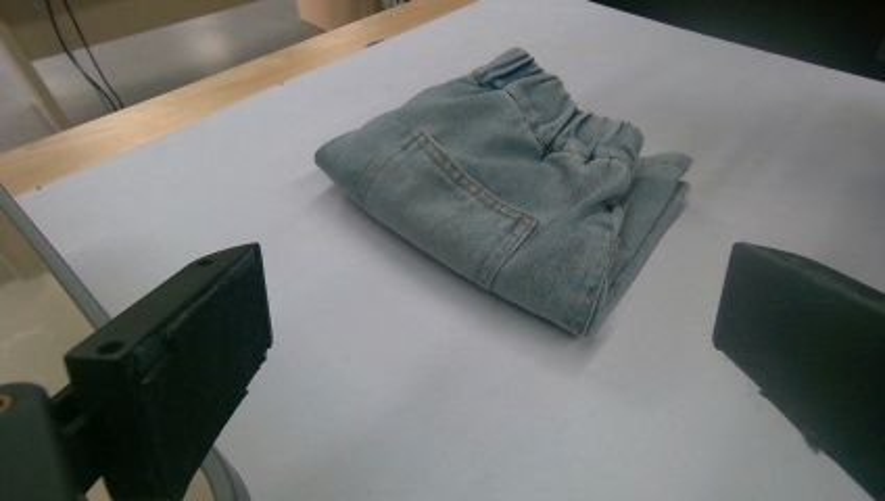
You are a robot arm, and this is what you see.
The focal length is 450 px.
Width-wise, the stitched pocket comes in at 4.8 centimeters.
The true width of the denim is 17.9 centimeters.
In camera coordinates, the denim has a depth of 26.4 centimeters.
